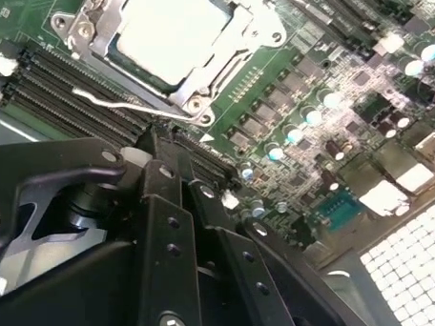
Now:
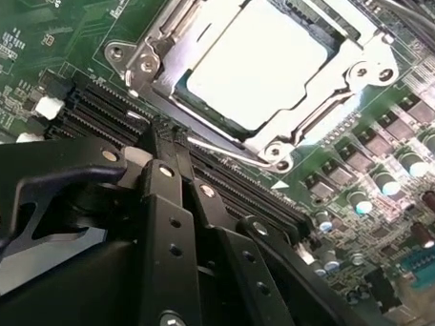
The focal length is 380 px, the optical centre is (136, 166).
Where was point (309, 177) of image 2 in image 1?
[229, 130]
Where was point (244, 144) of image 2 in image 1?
[170, 99]
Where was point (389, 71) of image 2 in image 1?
[279, 35]
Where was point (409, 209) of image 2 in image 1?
[317, 158]
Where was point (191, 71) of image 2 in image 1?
[119, 34]
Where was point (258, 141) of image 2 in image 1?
[180, 95]
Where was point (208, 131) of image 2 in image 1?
[138, 87]
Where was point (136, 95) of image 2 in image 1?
[78, 58]
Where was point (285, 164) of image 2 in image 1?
[208, 118]
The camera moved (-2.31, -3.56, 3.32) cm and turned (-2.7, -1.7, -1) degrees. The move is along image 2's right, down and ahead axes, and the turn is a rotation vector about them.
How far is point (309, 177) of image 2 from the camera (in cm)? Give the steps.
Match in image 1: (229, 130)
Lens distortion: small
Without the rotation = (229, 130) rotated by (2.7, 1.7, 1) degrees = (242, 113)
Disparity in x = 242 − 309 = -67 px
Pixels from centre = 242 − 136 = 106 px
Depth = (focal length × move right − pixels from centre × move ahead) ÷ disparity = (380 × (-2.31) − 106 × 3.32) ÷ (-67) = (-877.8 − 351.92) ÷ (-67) = -1229.72 ÷ (-67) = 18.4 cm
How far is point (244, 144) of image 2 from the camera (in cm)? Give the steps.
Match in image 1: (170, 99)
Lens distortion: small
Without the rotation = (170, 99) rotated by (2.7, 1.7, 1) degrees = (183, 81)
Disparity in y = 81 − 144 = -63 px
Pixels from centre = 81 − 166 = -85 px
Depth = (focal length × move down − pixels from centre × move ahead) ÷ disparity = (380 × (-3.56) − (-85) × 3.32) ÷ (-63) = (-1352.8 − (-282.2)) ÷ (-63) = -1070.6 ÷ (-63) = 17.0 cm
